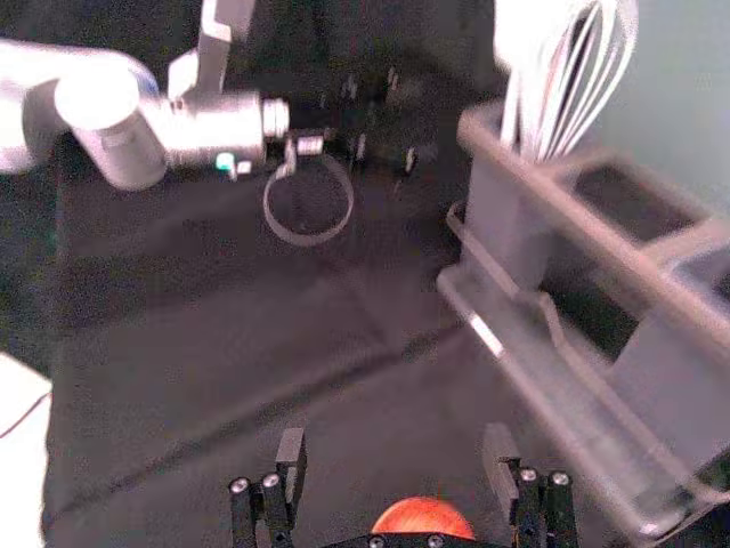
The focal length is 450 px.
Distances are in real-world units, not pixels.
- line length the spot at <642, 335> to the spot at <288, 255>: 12.4 inches
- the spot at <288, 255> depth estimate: 17.6 inches
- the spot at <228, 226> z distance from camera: 18.9 inches
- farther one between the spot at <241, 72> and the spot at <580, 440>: the spot at <241, 72>
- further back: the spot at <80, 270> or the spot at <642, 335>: the spot at <80, 270>
